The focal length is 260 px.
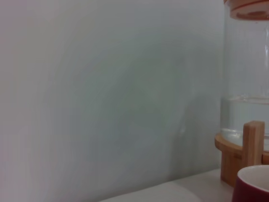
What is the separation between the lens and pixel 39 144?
0.354m

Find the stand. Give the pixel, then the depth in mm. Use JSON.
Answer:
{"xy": [253, 143], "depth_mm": 300}

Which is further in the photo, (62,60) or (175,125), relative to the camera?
(175,125)

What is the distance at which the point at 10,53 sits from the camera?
32.4 centimetres

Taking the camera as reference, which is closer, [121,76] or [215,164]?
[121,76]

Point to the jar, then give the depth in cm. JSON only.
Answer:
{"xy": [247, 105], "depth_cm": 33.6}

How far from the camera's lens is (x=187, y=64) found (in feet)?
1.543

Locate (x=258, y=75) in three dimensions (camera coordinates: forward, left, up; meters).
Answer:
(0.365, -0.178, 0.038)

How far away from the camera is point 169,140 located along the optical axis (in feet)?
1.543

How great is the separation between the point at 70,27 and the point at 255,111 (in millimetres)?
271

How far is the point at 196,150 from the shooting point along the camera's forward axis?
19.93 inches

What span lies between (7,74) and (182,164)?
0.340 metres

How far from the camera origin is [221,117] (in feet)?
1.279

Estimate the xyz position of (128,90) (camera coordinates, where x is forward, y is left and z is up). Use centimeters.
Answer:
(41.4, 0.5, 2.0)

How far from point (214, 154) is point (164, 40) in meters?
0.259

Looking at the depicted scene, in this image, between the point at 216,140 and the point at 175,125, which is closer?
the point at 216,140

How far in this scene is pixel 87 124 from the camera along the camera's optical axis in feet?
1.266

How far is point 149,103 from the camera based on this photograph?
0.438 metres

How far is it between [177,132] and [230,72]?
0.143m
